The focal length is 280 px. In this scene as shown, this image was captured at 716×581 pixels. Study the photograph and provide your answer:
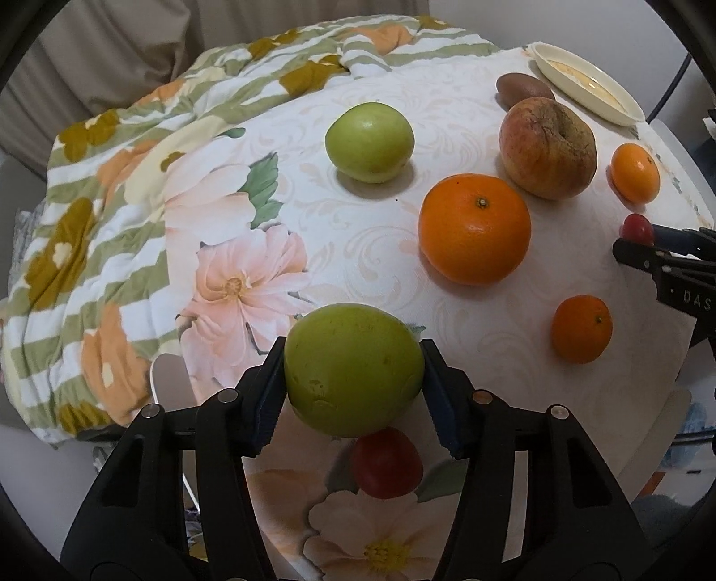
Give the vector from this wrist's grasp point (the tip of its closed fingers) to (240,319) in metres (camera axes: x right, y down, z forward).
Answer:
(-0.066, -0.009, 0.015)

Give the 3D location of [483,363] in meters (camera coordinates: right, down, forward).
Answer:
(0.064, 0.046, 0.125)

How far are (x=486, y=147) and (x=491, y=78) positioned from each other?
14.8 cm

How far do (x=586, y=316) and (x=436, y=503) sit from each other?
0.119 meters

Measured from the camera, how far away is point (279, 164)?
0.629ft

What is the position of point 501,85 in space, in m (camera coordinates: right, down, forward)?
(0.137, -0.178, 0.190)

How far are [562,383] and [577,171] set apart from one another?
0.122m

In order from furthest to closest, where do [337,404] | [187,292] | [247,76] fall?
[247,76] → [187,292] → [337,404]

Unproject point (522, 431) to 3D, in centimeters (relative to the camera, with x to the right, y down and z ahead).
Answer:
(4.8, 4.6, 5.9)

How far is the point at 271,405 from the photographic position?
7.9 centimetres

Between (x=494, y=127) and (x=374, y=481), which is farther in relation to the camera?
(x=494, y=127)

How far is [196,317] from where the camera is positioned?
0.145 m

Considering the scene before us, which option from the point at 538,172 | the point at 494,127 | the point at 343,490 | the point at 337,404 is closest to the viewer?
the point at 337,404

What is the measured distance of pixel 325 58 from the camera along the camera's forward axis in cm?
58.7

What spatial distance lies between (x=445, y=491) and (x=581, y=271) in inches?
6.13

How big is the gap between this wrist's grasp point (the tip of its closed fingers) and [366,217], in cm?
7.7

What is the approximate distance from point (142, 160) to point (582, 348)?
0.763 metres

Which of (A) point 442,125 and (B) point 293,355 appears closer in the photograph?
(B) point 293,355

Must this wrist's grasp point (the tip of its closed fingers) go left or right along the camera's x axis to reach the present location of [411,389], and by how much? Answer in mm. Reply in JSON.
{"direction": "right", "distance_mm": 20}

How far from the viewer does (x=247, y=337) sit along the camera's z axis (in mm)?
141

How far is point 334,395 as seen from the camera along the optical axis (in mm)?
82

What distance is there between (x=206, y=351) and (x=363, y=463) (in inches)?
4.08

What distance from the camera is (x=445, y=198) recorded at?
0.118 meters

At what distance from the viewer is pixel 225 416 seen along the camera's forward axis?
63mm

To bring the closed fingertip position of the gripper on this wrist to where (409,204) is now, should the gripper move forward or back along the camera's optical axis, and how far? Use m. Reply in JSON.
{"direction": "forward", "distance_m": 0.036}

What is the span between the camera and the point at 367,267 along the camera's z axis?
0.498 feet

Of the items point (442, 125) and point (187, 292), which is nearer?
point (187, 292)
